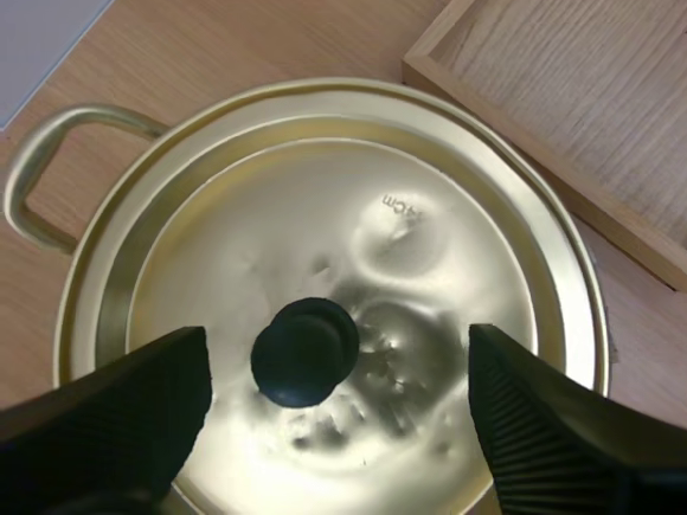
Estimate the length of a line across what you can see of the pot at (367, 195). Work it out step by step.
Actual size: about 16.7 cm
Edges: (56, 334), (594, 271)
Size in pixels = sqrt((594 - 56)^2 + (334 - 271)^2) = 542 px
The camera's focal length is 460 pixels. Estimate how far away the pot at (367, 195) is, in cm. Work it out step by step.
Distance = focal length * actual size / size in pixels = 460 * 16.7 / 542 = 14.2 cm
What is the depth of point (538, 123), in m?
0.206
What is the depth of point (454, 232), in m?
0.144
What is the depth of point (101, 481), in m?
0.076
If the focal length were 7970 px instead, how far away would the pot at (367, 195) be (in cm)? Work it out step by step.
Distance = focal length * actual size / size in pixels = 7970 * 16.7 / 542 = 245.6 cm
